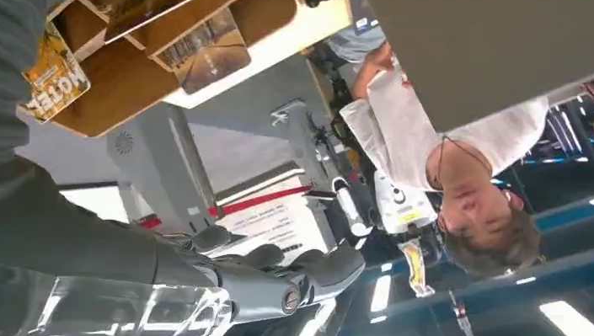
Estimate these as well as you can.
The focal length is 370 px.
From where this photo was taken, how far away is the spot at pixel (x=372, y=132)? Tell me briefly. 113 cm, roughly.
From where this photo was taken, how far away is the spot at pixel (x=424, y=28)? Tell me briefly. 33 cm, roughly.
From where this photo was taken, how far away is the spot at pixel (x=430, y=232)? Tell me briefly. 212 cm, roughly.
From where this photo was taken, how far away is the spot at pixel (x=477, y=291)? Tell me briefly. 363 cm, roughly.
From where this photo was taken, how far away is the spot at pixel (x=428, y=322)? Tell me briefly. 348 cm, roughly.
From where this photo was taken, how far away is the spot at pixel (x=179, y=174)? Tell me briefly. 143 cm, roughly.
